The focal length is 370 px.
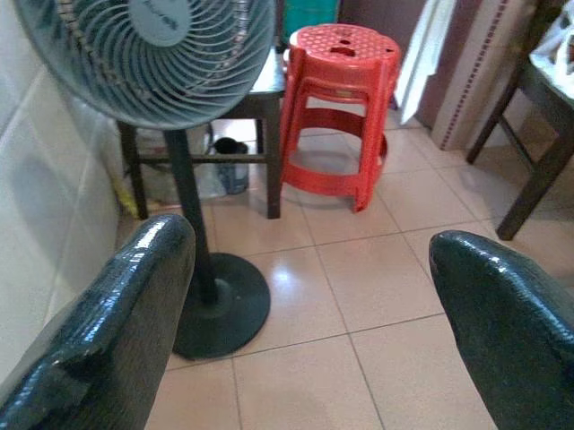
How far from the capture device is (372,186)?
3.612 ft

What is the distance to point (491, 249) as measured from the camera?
80mm

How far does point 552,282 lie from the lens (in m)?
0.07

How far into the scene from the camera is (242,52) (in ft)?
1.40

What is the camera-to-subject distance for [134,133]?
864 mm

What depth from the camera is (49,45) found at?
0.37m

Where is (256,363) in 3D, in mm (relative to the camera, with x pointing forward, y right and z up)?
(813, -80, -337)

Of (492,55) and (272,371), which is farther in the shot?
(492,55)

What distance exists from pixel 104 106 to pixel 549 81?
39.09 inches

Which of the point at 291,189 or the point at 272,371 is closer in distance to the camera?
the point at 272,371

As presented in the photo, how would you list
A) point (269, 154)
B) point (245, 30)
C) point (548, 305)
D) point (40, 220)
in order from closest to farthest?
point (548, 305) < point (245, 30) < point (40, 220) < point (269, 154)

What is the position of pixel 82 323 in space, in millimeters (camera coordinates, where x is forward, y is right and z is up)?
(58, -34, -18)

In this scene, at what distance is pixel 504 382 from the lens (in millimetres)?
72

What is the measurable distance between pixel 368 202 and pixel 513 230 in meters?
0.43

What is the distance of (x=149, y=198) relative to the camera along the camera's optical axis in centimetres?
108.0

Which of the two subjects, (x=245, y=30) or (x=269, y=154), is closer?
(x=245, y=30)

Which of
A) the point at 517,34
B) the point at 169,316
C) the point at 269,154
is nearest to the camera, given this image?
the point at 169,316

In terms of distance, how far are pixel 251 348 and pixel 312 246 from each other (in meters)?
0.33

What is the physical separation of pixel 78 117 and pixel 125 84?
50.0 centimetres

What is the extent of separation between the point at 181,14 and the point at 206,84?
0.254 ft

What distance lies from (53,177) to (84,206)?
0.14 m

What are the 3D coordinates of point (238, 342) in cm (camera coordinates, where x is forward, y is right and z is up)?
(82.4, -12.4, -29.5)

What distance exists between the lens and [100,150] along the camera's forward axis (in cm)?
93.2
